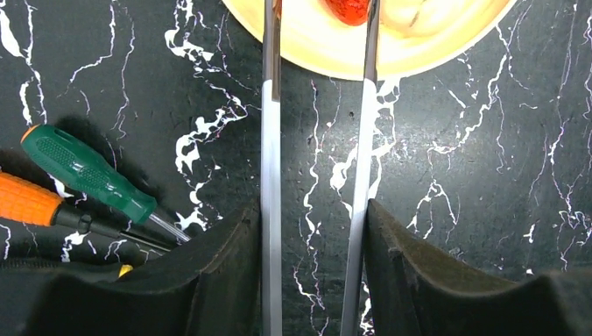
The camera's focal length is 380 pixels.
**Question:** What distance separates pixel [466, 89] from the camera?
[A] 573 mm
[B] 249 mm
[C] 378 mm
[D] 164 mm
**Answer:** [B] 249 mm

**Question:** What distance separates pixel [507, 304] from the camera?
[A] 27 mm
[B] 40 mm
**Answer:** [B] 40 mm

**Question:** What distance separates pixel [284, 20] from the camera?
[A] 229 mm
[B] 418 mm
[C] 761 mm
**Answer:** [A] 229 mm

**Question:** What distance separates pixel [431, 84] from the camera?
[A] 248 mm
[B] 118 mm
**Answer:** [A] 248 mm

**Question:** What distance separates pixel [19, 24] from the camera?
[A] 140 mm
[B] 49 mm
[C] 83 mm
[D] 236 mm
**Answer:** [D] 236 mm

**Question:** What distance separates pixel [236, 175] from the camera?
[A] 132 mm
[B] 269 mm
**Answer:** [B] 269 mm

